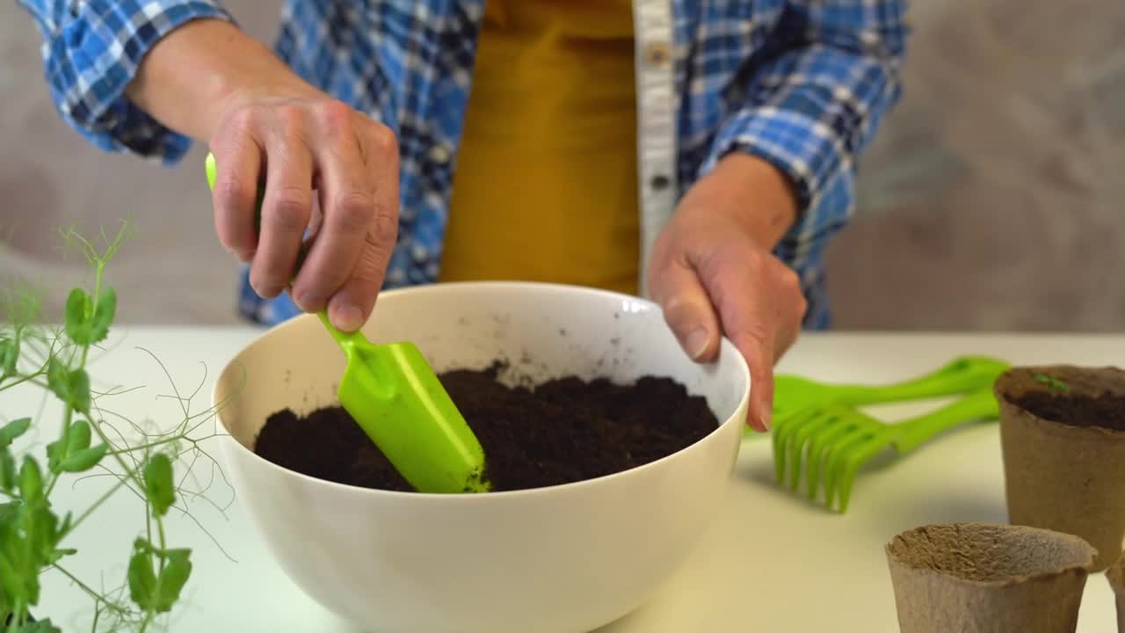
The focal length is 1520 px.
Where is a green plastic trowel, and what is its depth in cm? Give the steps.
Location: (405, 410)
Edges: (206, 163), (473, 491)
Span in pixels = sqrt((473 - 206)^2 + (491 - 163)^2) = 423 px
True span ≈ 18.1 cm
Distance = focal length * true span / span in pixels = 1520 * 18.1 / 423 = 65.0 cm
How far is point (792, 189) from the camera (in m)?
0.941
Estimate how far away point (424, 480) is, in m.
0.649
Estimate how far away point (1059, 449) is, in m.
0.673
